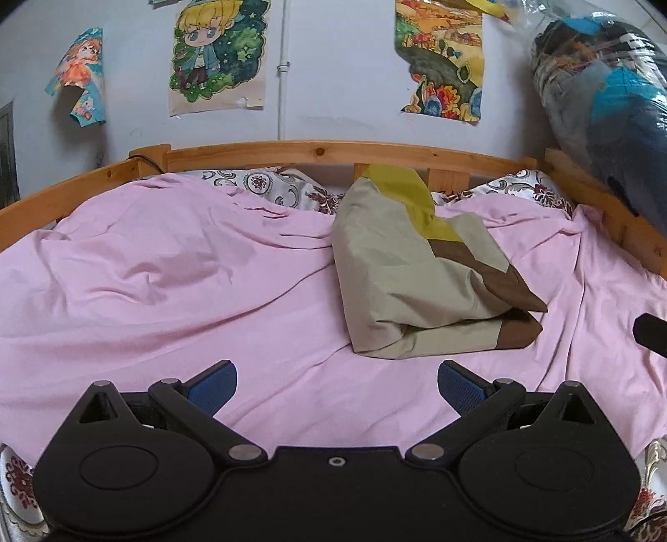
Query: Estimate the camera's range to the point at (404,71). (in cm)
Result: 65.8 cm
Query: How far into the scene is the point at (316,309), counting from the camera (cm)?
Result: 41.8 cm
Query: Report the depth value at the point at (176,52). (in cm)
Result: 56.3 cm
Query: Depth check: is the point at (535,461) in front of the point at (432,343) from the camera's point of view?
Result: Yes
Query: distance from camera to the point at (219,55) (cm)?
Result: 59.0 cm
Query: distance camera the point at (531,94)
(in cm)
Result: 67.8 cm
Query: Based on this photo, what's the distance between the point at (432,343) and the point at (531,94) (cm)?
Result: 87.1 cm
